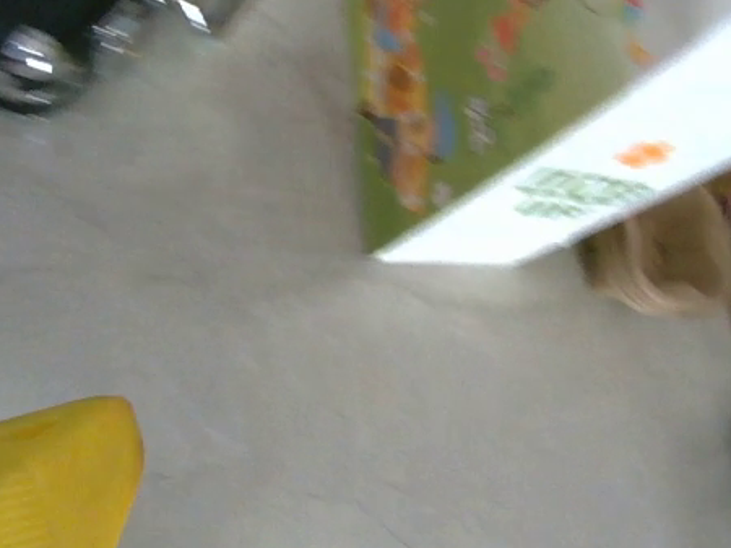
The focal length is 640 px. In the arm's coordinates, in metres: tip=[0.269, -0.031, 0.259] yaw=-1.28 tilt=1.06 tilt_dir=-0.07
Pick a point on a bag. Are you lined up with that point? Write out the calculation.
Bag: pixel (561, 72)
Where the gripper would land if lowered vertically: (148, 498)
Offset right in the image ≈ 0.090 m
Offset up in the image ≈ 0.147 m
Image right, in the arm's axes = (cos(yaw), sin(yaw)) = (cos(-1.28), sin(-1.28)) = (0.287, -0.958)
Image up, in the arm's axes = (-sin(yaw), cos(yaw)) = (0.958, 0.287)
Move = offset right * image right + offset up * image up = 0.090 * (0.287, -0.958) + 0.147 * (0.958, 0.287) = (0.167, -0.044) m
Goal = tip + move = (0.269, -0.031) + (0.167, -0.044) = (0.436, -0.075) m
Length of the move = sqrt(0.167^2 + (-0.044)^2) = 0.173 m
Lined up (within 0.02 m)? 0.173 >= 0.02, so no
